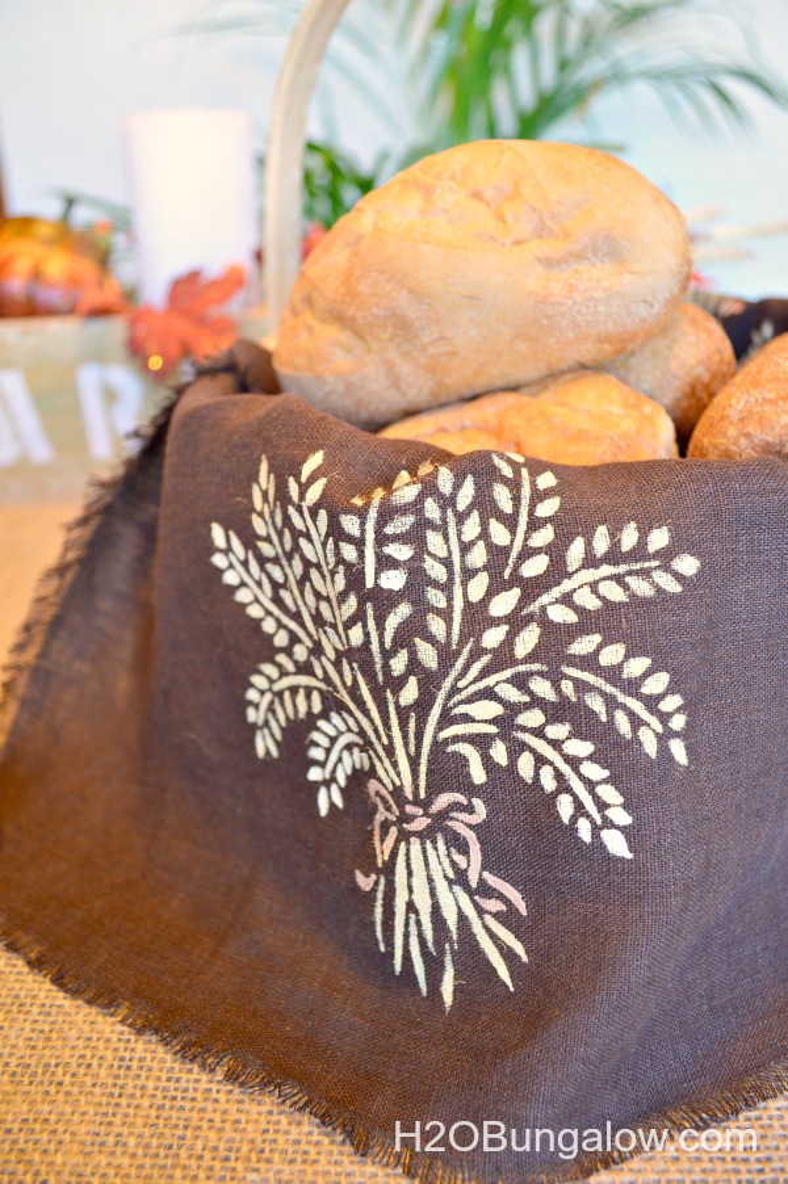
What's the physical length of the round artisan bread at pixel (482, 278)? Round it.
approximately 14 centimetres

Taking depth into account, what's the distance between the round artisan bread at pixel (482, 278) and the white pillar candle at pixel (192, 194)? Round it.
approximately 41 centimetres

Is the round artisan bread at pixel (482, 278) or the red fall leaf decoration at pixel (185, 322) the nearer one?
the round artisan bread

